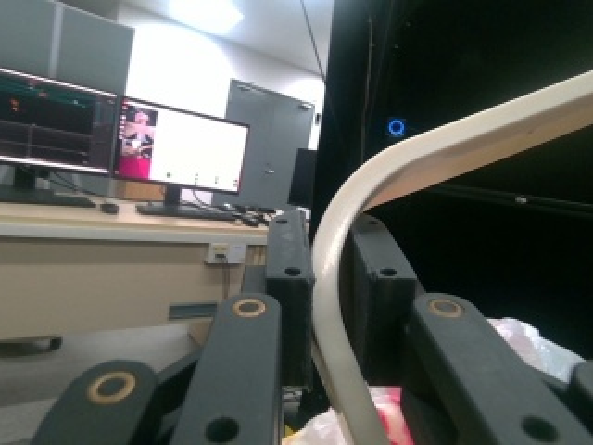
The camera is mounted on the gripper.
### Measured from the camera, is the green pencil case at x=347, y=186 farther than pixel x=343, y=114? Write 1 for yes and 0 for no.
not visible

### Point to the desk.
x=28, y=279

